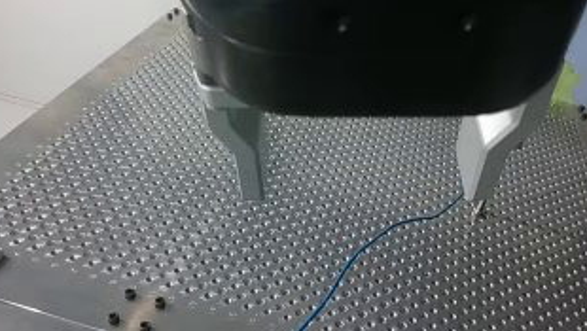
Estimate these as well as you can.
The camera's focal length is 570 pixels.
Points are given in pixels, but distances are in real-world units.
### Pixel (99, 44) from pixel (218, 292), distance?
56.0 inches

### In this photo, does pixel (99, 44) lie less than 46 inches from the point the shot was taken from?
no

### Camera-to-pixel (459, 239) range?
26.8 inches

### How far from the camera would you say pixel (124, 265) is?
22.9 inches

### What's the straight distance from pixel (451, 191) over to pixel (485, 244)?
4.0 inches

